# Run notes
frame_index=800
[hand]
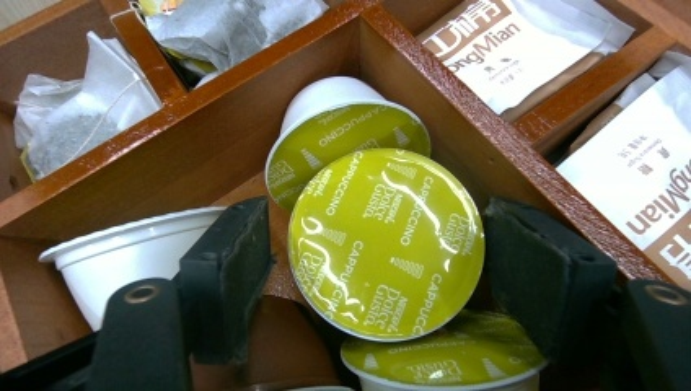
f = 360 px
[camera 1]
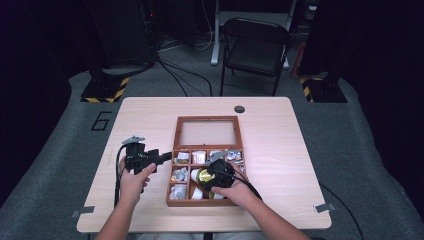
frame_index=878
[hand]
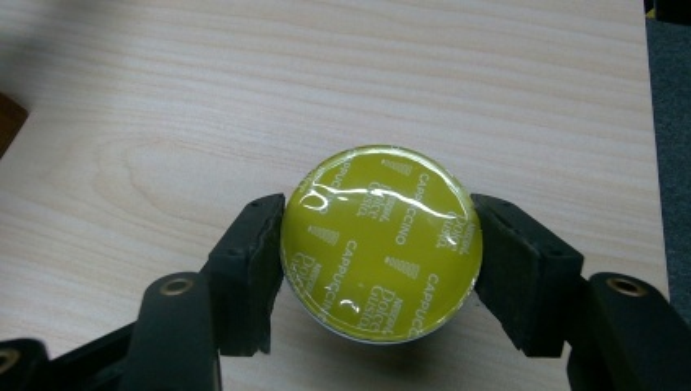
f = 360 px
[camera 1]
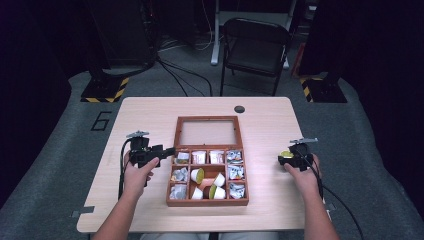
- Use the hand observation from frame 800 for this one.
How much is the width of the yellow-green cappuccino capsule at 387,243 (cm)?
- Roughly 4.8 cm.
